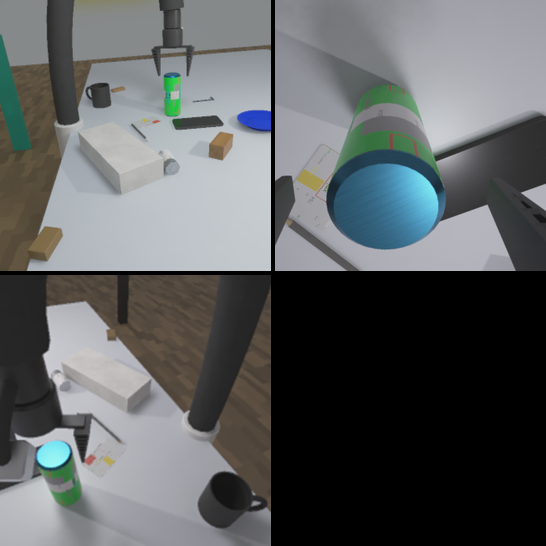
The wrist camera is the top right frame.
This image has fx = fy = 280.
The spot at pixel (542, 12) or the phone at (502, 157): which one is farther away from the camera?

the phone at (502, 157)

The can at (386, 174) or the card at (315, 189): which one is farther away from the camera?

the card

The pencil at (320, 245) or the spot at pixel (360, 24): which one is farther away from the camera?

the pencil at (320, 245)

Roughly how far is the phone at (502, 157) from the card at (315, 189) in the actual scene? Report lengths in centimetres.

about 18.0 centimetres

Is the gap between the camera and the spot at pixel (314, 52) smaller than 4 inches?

no

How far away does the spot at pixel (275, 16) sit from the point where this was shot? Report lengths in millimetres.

about 206 millimetres

